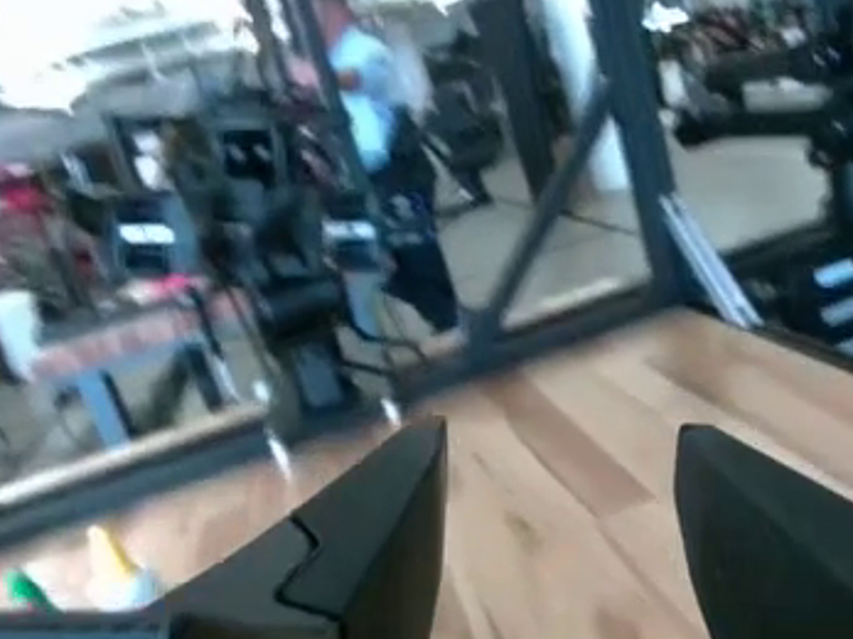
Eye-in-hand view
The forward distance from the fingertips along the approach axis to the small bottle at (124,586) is 0.20 m.
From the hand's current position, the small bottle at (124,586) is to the left.
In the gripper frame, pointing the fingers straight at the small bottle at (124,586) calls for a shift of 0.18 m to the left and 0.18 m down.
